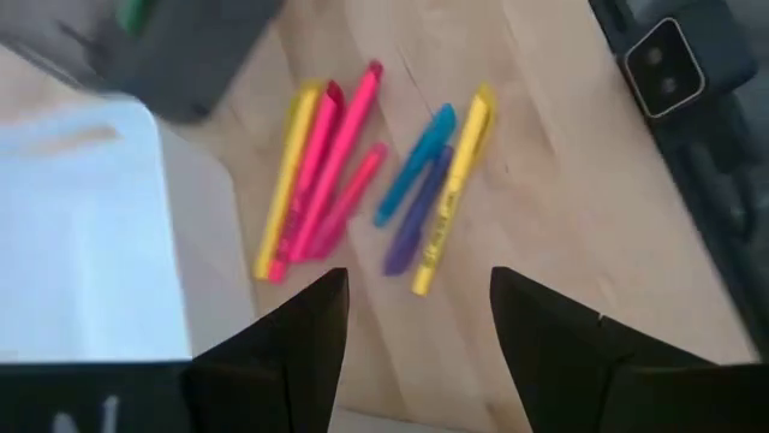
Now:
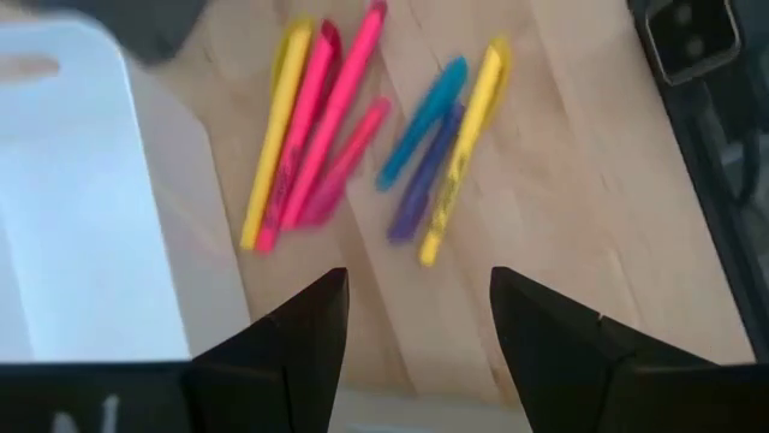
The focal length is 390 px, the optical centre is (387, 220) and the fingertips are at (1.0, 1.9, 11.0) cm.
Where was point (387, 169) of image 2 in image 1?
[384, 206]
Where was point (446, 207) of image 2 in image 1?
[437, 241]
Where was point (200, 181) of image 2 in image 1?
[220, 221]
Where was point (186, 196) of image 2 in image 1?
[205, 234]
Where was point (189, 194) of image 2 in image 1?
[208, 232]
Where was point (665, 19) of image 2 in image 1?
[638, 61]
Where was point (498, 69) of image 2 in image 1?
[483, 112]
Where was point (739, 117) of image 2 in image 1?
[725, 151]
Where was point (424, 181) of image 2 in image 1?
[417, 216]
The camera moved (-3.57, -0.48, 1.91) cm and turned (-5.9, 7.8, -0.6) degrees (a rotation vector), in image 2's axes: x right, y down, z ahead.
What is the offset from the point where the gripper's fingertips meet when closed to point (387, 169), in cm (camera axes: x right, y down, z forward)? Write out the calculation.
Match in image 1: (384, 206)
Lens distortion: small
Corrected for the turn = (384, 206) rotated by (5.9, -7.8, 0.6) degrees = (331, 165)
Parallax in x = 331 - 387 = -56 px
Pixels from centre = 331 - 387 = -56 px
Depth = (focal length * move right - pixels from centre * move ahead) / parallax = (390 * (-3.57) - (-56) * 1.91) / (-56) = (-1392.3 - (-106.96)) / (-56) = -1285.34 / (-56) = 23.0 cm
Right of the camera = (x - centre x) * depth / focal length = (387 - 387) * 23.0 / 390 = 0.0 cm
Down from the camera = (y - centre y) * depth / focal length = (169 - 220) * 23.0 / 390 = -3.0 cm
From the fingertips = (right, down, depth) - fingertips = (0.0, -3.0, 23.0) - (1.0, 1.9, 11.0) = (-1.0, -4.9, 12.0) cm
Between the fingers? no
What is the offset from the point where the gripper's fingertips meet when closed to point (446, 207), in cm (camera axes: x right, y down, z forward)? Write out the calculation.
Match in image 1: (437, 241)
Lens distortion: small
Corrected for the turn = (437, 241) rotated by (5.9, -7.8, 0.6) degrees = (384, 201)
Parallax in x = 384 - 446 = -62 px
Pixels from centre = 384 - 387 = -3 px
Depth = (focal length * move right - pixels from centre * move ahead) / parallax = (390 * (-3.57) - (-3) * 1.91) / (-62) = (-1392.3 - (-5.73)) / (-62) = -1386.57 / (-62) = 22.4 cm
Right of the camera = (x - centre x) * depth / focal length = (446 - 387) * 22.4 / 390 = 3.4 cm
Down from the camera = (y - centre y) * depth / focal length = (207 - 220) * 22.4 / 390 = -0.7 cm
From the fingertips = (right, down, depth) - fingertips = (3.4, -0.7, 22.4) - (1.0, 1.9, 11.0) = (2.4, -2.6, 11.4) cm
Between the fingers? no
